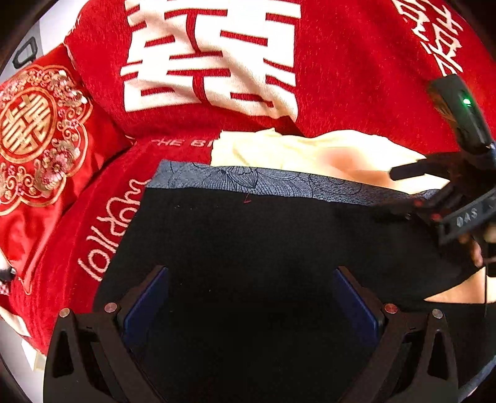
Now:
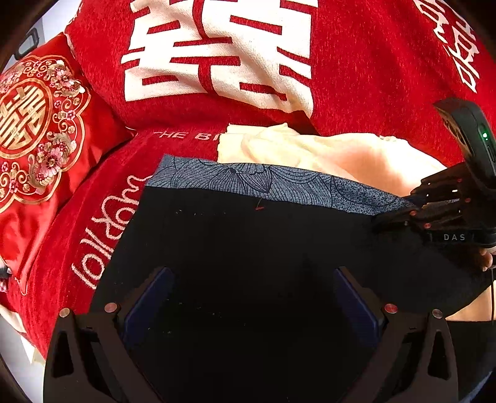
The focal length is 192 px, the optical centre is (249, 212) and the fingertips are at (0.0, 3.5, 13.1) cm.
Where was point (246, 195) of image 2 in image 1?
[235, 191]
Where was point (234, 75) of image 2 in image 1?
[225, 85]
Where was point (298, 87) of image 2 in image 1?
[284, 94]
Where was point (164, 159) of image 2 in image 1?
[161, 163]
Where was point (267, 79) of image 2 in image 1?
[255, 88]
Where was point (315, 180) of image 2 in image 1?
[296, 178]
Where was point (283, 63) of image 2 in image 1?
[269, 73]
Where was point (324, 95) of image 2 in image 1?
[308, 100]
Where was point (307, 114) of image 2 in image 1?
[292, 119]
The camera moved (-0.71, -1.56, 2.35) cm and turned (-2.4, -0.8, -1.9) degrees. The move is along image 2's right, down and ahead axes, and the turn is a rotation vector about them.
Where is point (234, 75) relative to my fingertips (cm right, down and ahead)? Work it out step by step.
Match in image 1: (225, 85)
Lens distortion: too large to triangulate
Depth ≈ 23.6 cm
Right of the camera ≈ -2.3 cm
Down from the camera ≈ -20.6 cm
From the fingertips = (right, down, depth) − fingertips = (-2.3, -20.6, 23.6) − (0.0, 3.5, 13.1) = (-2.3, -24.1, 10.5) cm
Would closing now pinch that exact spot? no
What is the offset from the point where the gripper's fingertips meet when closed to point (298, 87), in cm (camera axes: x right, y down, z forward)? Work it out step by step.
Match in image 1: (284, 94)
Lens distortion: too large to triangulate
Depth ≈ 22.4 cm
Right of the camera ≈ 7.0 cm
Down from the camera ≈ -17.7 cm
From the fingertips = (right, down, depth) − fingertips = (7.0, -17.7, 22.4) − (0.0, 3.5, 13.1) = (7.0, -21.2, 9.3) cm
Would closing now pinch that exact spot? no
